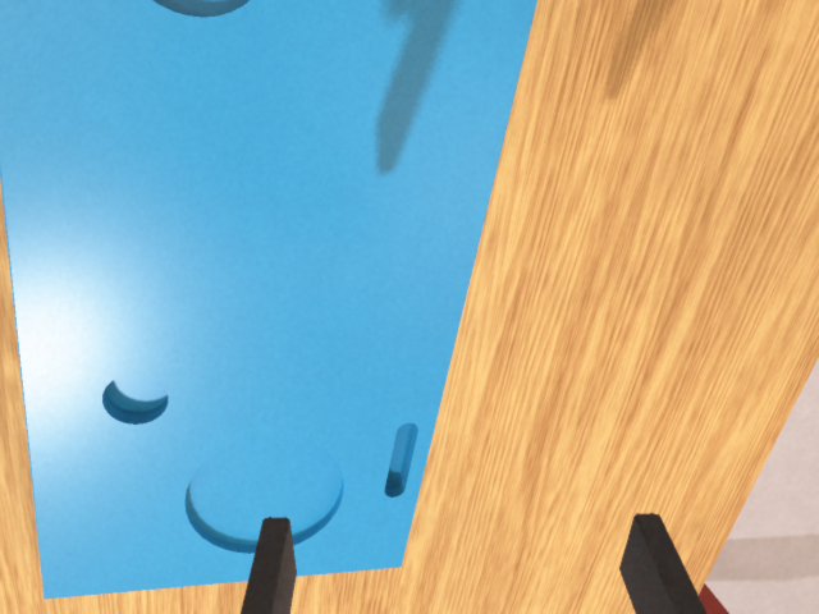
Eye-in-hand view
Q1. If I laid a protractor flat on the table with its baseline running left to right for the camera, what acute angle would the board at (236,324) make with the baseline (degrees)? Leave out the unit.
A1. 79

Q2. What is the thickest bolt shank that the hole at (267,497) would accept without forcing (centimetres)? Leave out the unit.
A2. 5.0

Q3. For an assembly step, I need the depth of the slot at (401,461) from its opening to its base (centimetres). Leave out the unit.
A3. 0.8

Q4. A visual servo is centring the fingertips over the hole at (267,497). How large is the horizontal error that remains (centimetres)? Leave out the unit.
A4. 7.3

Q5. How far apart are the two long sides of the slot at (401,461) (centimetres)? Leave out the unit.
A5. 0.7

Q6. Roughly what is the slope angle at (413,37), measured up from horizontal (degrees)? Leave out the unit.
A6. 0

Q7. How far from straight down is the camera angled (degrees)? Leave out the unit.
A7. 31

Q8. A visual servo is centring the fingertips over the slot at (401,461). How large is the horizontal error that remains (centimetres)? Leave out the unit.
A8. 6.1

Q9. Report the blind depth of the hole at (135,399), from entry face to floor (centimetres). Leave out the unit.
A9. 0.6

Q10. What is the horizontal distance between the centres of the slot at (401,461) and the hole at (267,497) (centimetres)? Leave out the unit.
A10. 4.5

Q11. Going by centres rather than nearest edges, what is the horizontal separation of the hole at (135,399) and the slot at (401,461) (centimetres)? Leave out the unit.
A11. 8.5

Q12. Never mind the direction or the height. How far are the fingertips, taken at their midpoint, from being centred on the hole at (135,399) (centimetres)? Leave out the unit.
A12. 6.7

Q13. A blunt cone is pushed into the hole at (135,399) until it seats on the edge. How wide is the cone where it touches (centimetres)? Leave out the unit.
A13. 1.7

